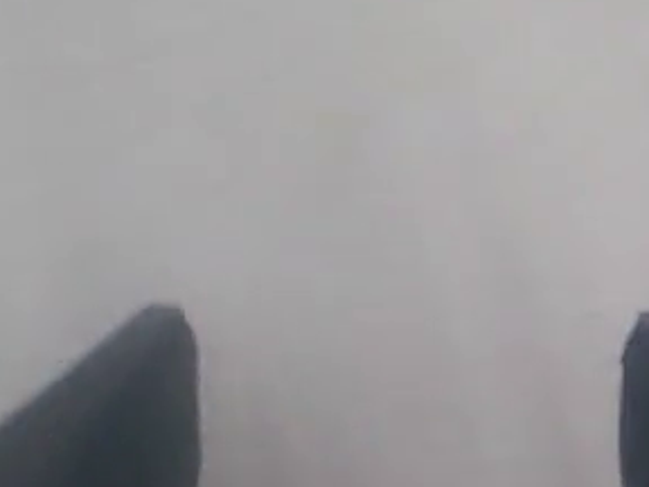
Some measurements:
(1) What's the depth to point (436, 352)? In millimeters, please. Leave out the unit.
Solution: 227
(2) Camera-to-point (449, 116) range? In millimeters, please. Leave out the unit.
Solution: 237
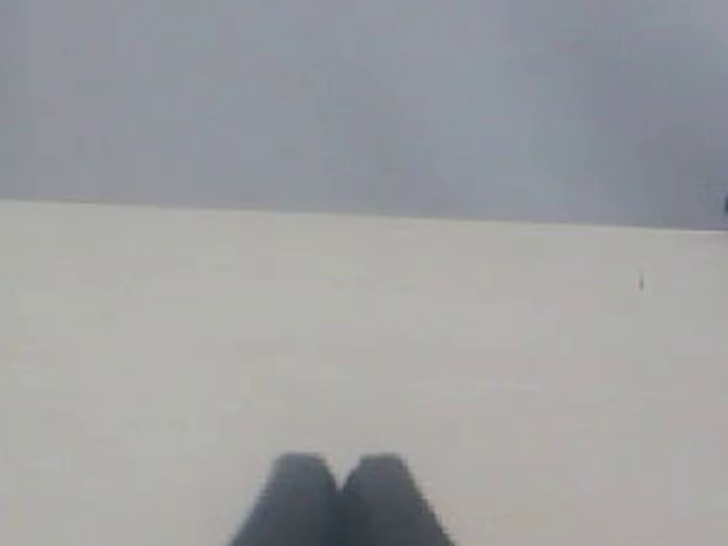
(3) What's the depth to point (155, 286)? In millimeters, please. Leave out the unit.
Solution: 582
(4) Camera-to-point (286, 400) range? In millimeters, please. Leave out the unit.
Solution: 502
